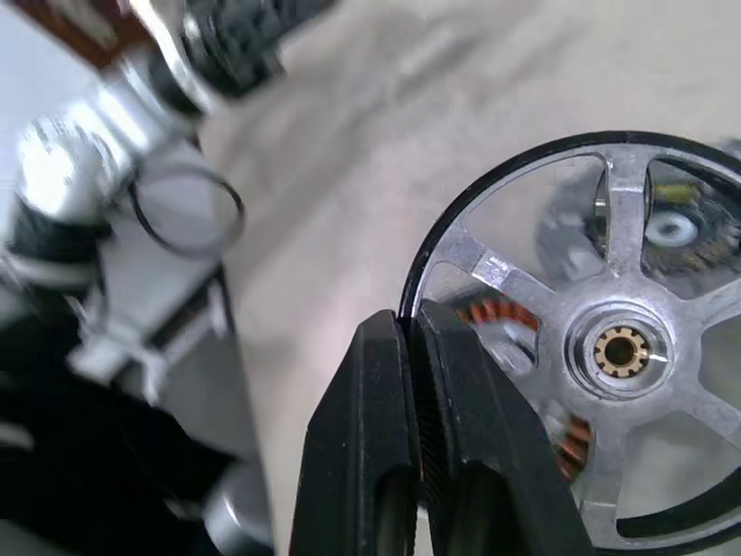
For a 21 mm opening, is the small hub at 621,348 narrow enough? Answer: yes
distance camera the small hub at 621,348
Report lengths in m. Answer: 0.092 m
